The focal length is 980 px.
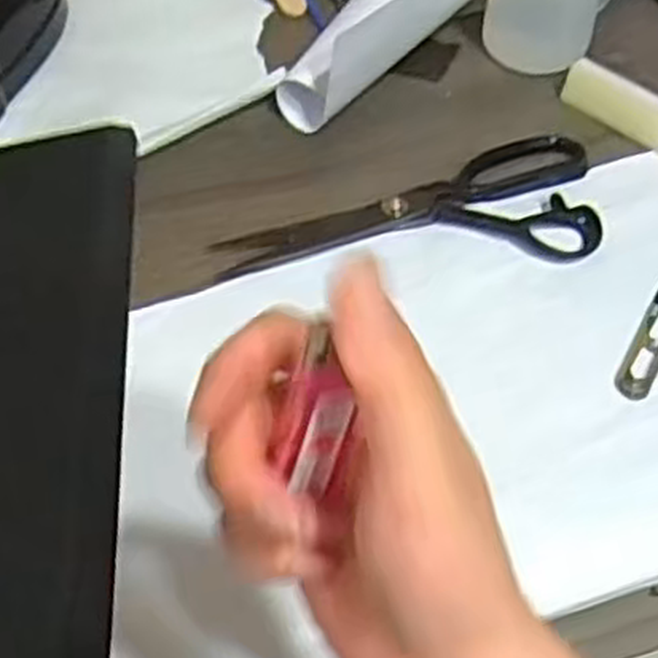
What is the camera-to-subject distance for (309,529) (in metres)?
0.285

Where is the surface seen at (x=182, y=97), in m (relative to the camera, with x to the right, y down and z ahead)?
(-0.101, -0.157, 0.696)

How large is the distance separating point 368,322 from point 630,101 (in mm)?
502

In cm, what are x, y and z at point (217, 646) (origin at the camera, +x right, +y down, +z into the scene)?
(-5.4, 15.3, 46.5)

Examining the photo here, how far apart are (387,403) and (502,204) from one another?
16.35 inches

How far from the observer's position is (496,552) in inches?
10.49

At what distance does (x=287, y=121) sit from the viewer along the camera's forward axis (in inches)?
26.86

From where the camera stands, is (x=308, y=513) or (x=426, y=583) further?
(x=308, y=513)

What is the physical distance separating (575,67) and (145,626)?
466 mm

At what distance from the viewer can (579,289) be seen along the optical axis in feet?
2.004

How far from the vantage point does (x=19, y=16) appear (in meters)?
0.710

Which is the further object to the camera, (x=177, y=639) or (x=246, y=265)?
(x=246, y=265)

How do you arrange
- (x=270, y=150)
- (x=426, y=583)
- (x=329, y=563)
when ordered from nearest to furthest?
(x=426, y=583), (x=329, y=563), (x=270, y=150)

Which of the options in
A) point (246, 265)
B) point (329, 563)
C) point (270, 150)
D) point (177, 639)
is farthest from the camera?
point (270, 150)

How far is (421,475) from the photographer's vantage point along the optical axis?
239 mm

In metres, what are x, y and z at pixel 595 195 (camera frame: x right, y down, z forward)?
(0.167, -0.083, 0.627)

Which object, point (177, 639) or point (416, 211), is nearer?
point (177, 639)

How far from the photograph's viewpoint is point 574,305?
61.3 centimetres

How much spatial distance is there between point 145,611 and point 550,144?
38.7 cm

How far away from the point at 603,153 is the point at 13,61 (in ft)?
1.317

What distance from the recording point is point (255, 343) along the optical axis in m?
0.273

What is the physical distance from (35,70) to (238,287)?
242 millimetres

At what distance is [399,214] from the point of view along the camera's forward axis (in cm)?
61.9
